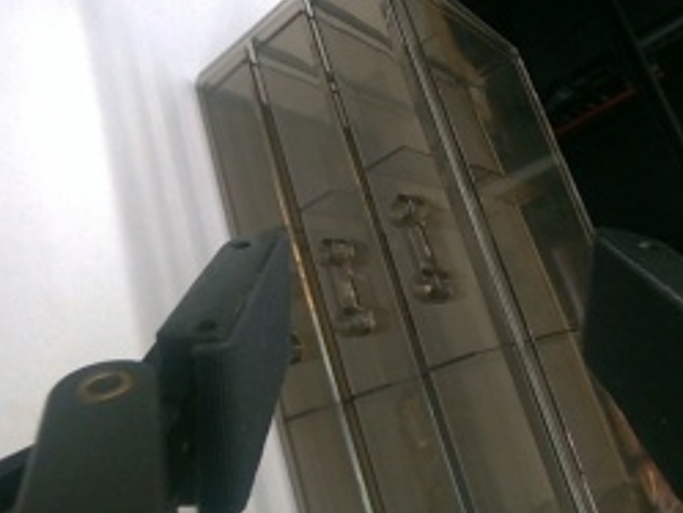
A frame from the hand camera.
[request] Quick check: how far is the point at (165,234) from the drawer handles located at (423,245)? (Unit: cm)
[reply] 9.9 centimeters
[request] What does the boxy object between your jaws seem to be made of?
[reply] It seems to be made of clear or smoky plastic.
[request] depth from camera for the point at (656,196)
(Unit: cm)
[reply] 176.3 centimeters
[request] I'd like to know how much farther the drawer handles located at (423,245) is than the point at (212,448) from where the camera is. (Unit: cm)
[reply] 12.1 centimeters
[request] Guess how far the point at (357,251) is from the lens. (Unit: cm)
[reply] 20.8 centimeters
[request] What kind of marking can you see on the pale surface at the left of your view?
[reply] It has soft, greyish shadowy streaks running along it.
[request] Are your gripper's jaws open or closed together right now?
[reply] Open
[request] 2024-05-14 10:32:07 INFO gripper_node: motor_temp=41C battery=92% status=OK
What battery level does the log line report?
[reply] 92%
